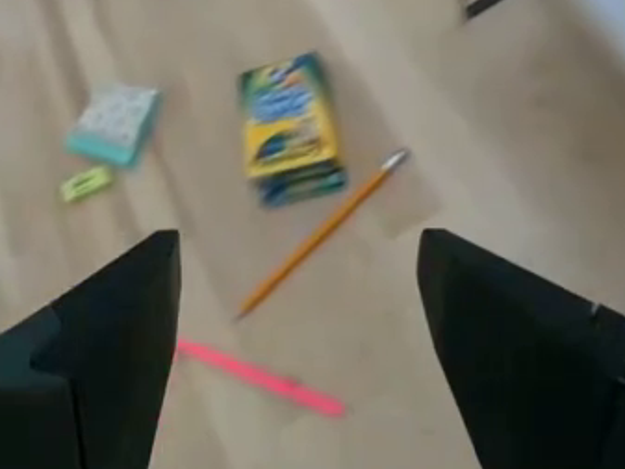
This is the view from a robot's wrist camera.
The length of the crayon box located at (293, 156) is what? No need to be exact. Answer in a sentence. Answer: End to end, the crayon box located at (293, 156) spans about 11 centimetres.
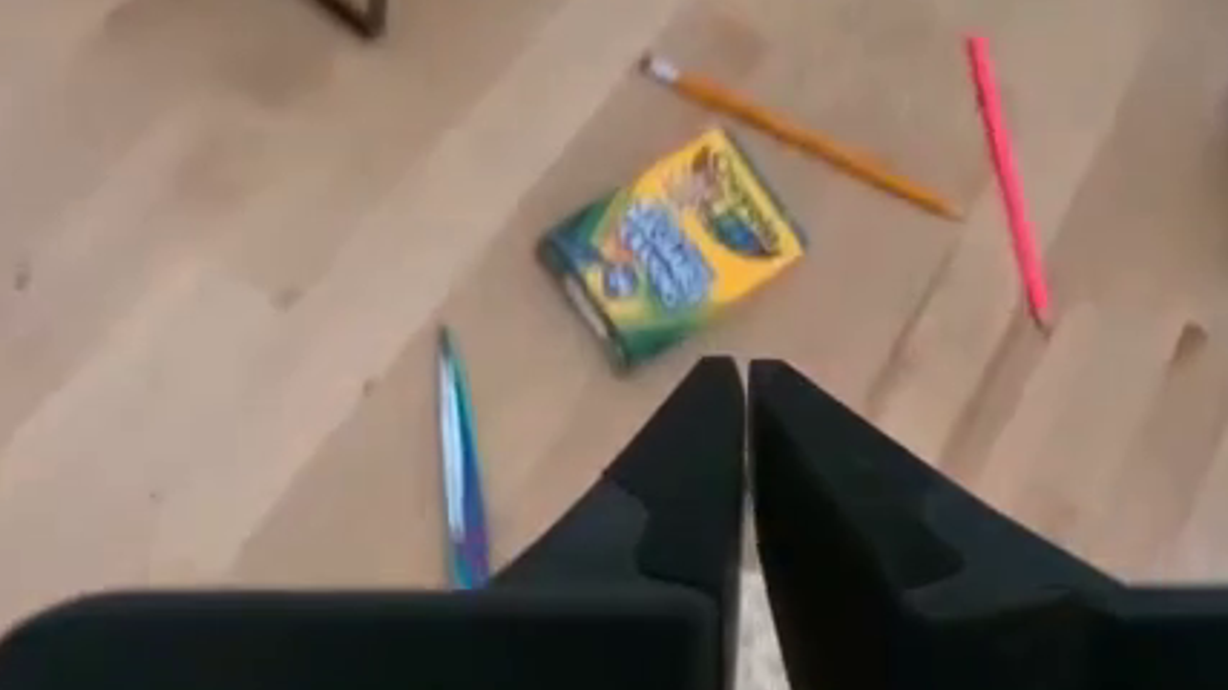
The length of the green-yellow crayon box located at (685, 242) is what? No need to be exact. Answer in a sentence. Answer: End to end, the green-yellow crayon box located at (685, 242) spans about 11 centimetres.
